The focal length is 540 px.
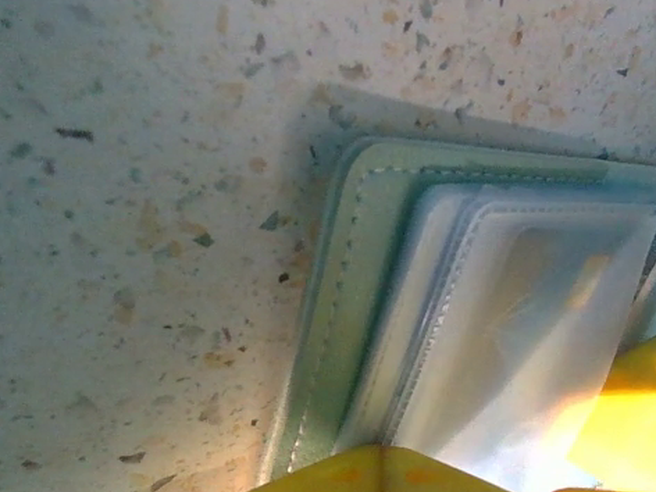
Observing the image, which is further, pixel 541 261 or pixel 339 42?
pixel 541 261

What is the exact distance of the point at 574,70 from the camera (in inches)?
3.35

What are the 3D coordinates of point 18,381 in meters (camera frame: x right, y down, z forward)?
(-0.034, 0.015, 0.062)

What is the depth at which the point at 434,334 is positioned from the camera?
0.084m

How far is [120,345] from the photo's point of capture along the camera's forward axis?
66 mm

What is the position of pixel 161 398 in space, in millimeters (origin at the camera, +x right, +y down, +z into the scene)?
(-22, 20, 72)

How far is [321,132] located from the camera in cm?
6.7

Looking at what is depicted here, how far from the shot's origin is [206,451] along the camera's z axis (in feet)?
0.263

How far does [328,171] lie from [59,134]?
30 millimetres

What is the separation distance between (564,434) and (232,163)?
102 millimetres

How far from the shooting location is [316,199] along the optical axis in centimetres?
7.1

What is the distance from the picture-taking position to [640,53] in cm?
9.2

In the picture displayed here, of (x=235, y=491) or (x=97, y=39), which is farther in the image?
(x=235, y=491)

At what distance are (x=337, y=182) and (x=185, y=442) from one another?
43 mm

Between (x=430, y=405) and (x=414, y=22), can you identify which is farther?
(x=430, y=405)

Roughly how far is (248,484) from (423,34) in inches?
2.87

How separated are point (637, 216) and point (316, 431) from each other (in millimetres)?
73

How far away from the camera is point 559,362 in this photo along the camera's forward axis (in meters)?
0.106

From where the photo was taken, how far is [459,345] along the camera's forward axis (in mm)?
88

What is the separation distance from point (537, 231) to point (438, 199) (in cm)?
2.3

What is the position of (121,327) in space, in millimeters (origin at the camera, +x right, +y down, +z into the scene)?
(-24, 10, 65)
